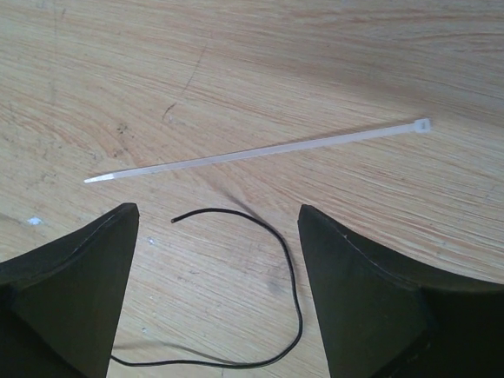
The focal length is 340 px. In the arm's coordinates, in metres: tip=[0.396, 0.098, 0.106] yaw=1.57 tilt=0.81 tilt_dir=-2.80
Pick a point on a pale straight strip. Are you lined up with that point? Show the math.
Pale straight strip: at (420, 126)
Where the gripper would land, going straight down: (266, 180)
Offset right in the image ≈ 0.093 m
Offset up in the image ≈ 0.037 m
Image right, in the arm's axes = (cos(yaw), sin(yaw)) = (cos(1.57), sin(1.57)) = (0.001, 1.000)
Image up, in the arm's axes = (-sin(yaw), cos(yaw)) = (-1.000, 0.001)
Move = offset right × image right + offset up × image up = 0.093 × (0.001, 1.000) + 0.037 × (-1.000, 0.001) = (-0.037, 0.093) m
Target = tip + move = (0.396, 0.098) + (-0.037, 0.093) = (0.359, 0.191) m
Distance to move = √((-0.037)² + 0.093²) = 0.100 m
Lined up (within 0.02 m)? 0.100 ≥ 0.02, so no
